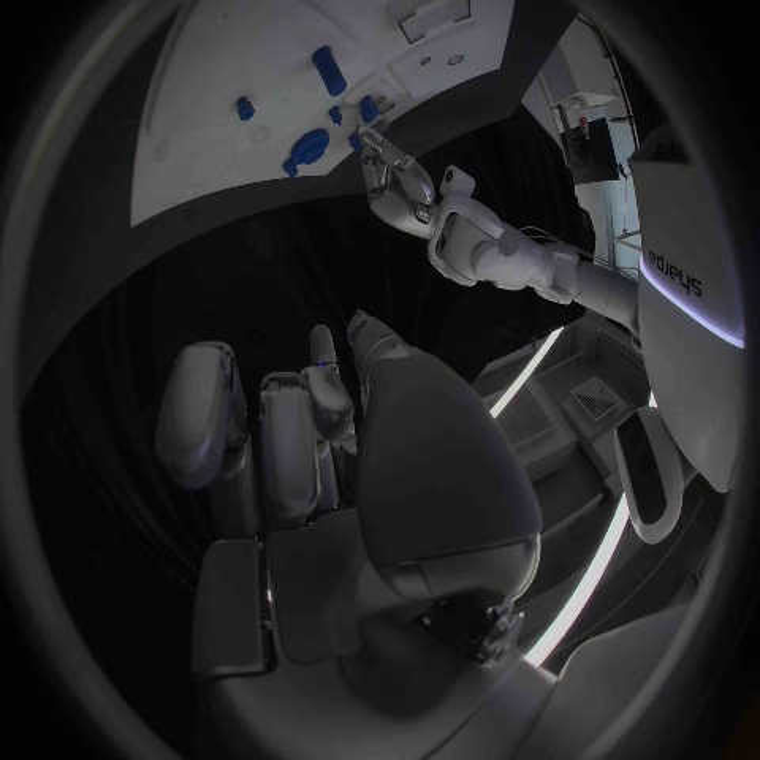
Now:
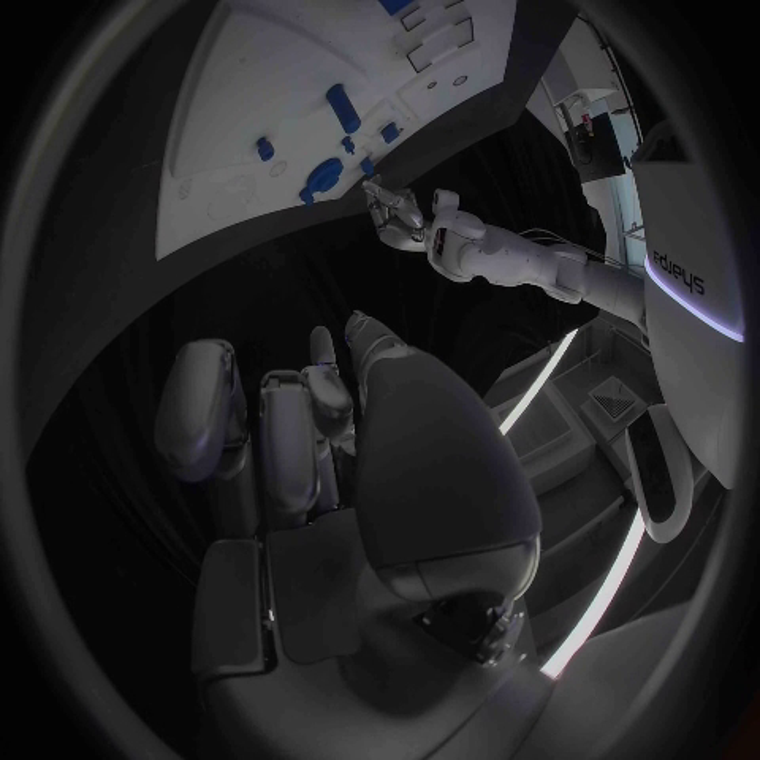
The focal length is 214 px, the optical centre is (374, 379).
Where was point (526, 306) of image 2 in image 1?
[513, 302]
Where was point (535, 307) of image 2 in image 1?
[522, 303]
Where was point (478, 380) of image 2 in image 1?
[462, 372]
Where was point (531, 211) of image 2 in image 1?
[522, 207]
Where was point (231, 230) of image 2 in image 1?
[210, 199]
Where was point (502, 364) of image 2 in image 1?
[486, 358]
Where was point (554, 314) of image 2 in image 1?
[541, 312]
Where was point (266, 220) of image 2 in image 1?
[248, 192]
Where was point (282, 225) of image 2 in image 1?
[265, 199]
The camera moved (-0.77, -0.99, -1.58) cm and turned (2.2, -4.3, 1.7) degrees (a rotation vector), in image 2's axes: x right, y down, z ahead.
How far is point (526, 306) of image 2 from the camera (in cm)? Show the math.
In image 1: (513, 302)
Lens distortion: too large to triangulate
Depth by eye ≈ 106.9 cm
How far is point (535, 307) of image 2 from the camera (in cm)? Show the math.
In image 1: (522, 303)
Lens distortion: too large to triangulate
Depth by eye ≈ 107.5 cm
